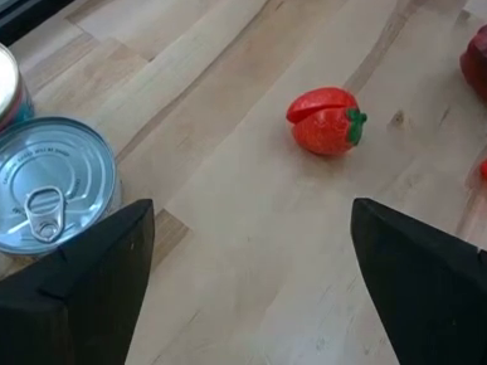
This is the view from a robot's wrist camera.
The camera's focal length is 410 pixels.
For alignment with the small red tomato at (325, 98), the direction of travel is right.
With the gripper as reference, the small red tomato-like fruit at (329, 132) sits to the right.
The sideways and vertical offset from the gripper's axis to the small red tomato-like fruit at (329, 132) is 59 mm right and 27 mm down.
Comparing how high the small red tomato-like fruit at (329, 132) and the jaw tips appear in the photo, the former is higher.
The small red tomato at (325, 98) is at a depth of 265 mm.
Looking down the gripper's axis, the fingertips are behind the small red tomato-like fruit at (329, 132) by 150 mm.
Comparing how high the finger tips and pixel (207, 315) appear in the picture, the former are higher.
